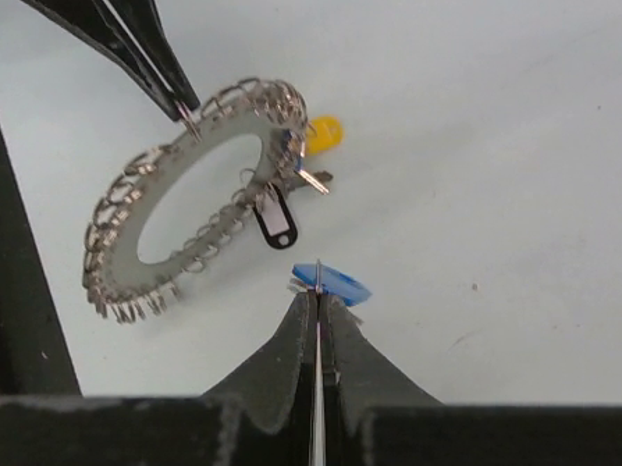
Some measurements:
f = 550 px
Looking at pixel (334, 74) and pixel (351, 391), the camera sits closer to pixel (351, 391).
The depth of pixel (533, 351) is 34.0 cm.
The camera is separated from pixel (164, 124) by 38.1 cm.
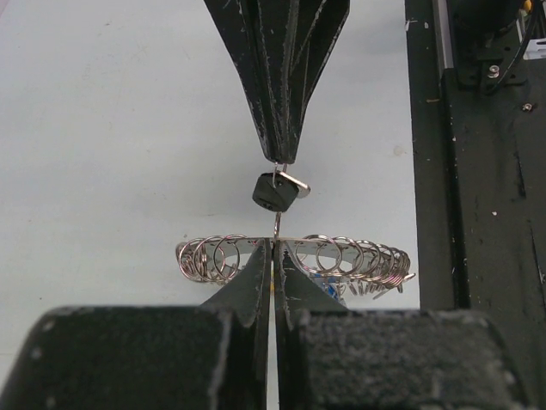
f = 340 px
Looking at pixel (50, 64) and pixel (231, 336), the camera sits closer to pixel (231, 336).
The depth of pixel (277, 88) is 12.9 cm.
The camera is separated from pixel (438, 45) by 42.1 cm.
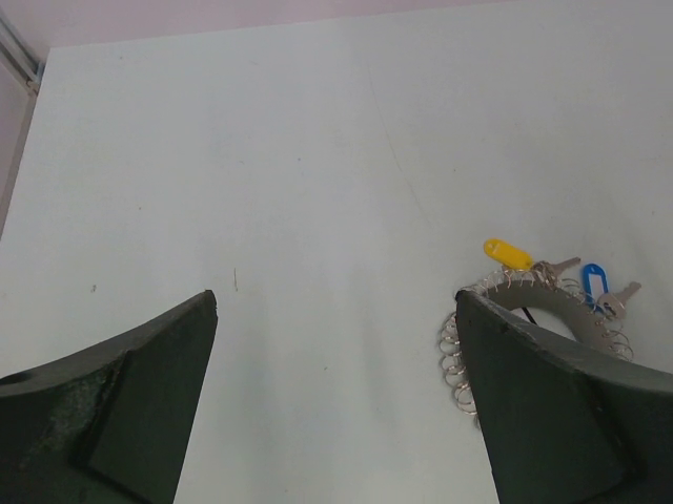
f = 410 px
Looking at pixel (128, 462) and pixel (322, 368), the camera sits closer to pixel (128, 462).
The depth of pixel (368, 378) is 35.4 cm.
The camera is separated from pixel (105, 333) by 37.1 cm.
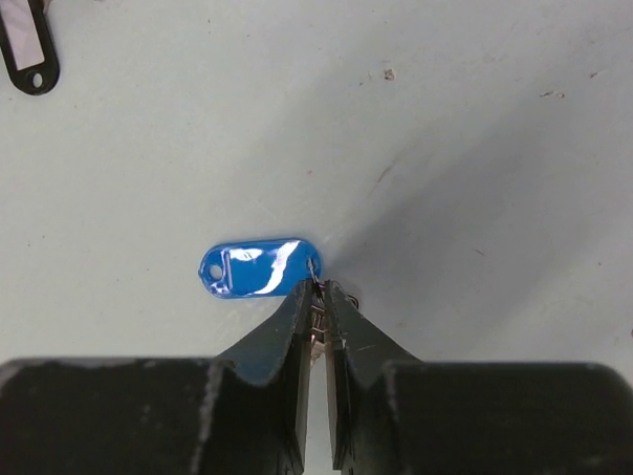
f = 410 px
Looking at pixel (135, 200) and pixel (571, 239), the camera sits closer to pixel (571, 239).
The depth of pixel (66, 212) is 17.6 cm.
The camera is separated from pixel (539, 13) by 14.6 cm.
